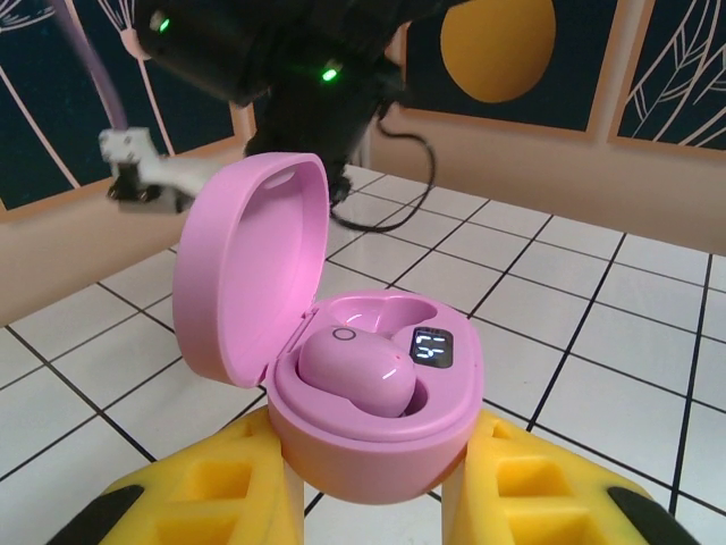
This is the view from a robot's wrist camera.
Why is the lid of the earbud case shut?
It isn't shut; the lid is open.
Does the pink charging case @ [380, 432] or the lit display @ [433, 348] sit farther from the camera?
The lit display
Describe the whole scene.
A gripper holds an open pinkish-purple earbud case with one earbud inside and a small lit display. Behind it is a white tiled surface with dark grid lines, and a blurry black robot arm with green lights. Framed prints with plant-like line drawings and a golden round shape are on the walls.
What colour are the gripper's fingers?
Yellow, with black parts
